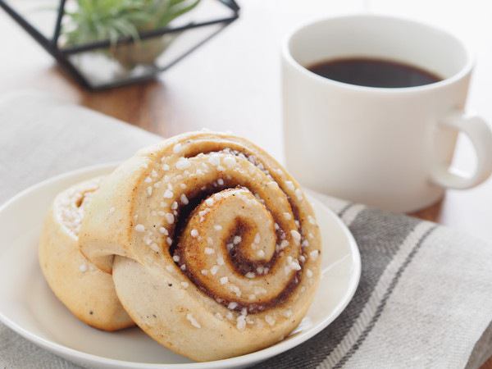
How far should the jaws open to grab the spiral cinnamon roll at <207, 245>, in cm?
9

